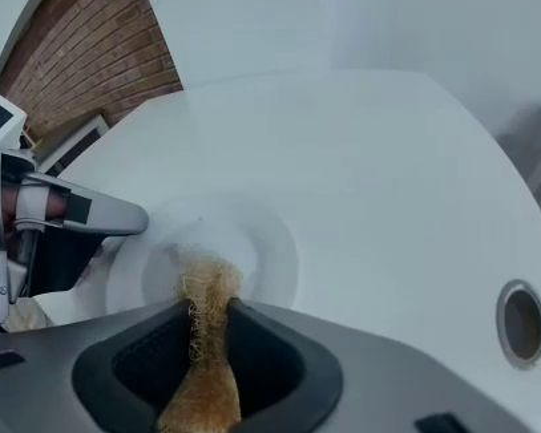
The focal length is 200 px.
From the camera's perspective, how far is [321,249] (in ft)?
0.517

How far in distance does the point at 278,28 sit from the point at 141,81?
26.04 inches

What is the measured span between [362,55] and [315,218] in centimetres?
44.8

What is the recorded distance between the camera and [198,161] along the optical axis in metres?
0.243

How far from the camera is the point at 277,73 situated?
1.399 feet

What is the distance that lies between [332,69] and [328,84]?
10.3cm

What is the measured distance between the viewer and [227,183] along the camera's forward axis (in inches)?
8.24

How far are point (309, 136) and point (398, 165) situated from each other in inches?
4.26

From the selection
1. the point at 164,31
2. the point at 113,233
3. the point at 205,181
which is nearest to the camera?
the point at 113,233

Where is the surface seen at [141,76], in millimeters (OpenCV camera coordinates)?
(-514, -602, 609)

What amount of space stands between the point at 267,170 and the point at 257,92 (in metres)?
0.253

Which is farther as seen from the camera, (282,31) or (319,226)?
(282,31)

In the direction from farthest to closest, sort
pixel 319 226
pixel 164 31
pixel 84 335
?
pixel 164 31, pixel 319 226, pixel 84 335

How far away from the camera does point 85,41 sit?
1.450 feet

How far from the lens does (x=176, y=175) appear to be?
22.9 cm

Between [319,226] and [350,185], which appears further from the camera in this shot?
[350,185]

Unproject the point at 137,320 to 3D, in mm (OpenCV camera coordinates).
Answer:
(-53, 46, 68)

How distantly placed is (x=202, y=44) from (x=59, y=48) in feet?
3.095

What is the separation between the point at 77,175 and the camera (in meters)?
0.268

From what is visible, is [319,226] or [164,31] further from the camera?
[164,31]

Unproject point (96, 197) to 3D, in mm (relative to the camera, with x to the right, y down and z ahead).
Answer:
(-120, -12, 105)

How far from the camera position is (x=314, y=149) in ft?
0.755

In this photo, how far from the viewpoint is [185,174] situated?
0.748 feet
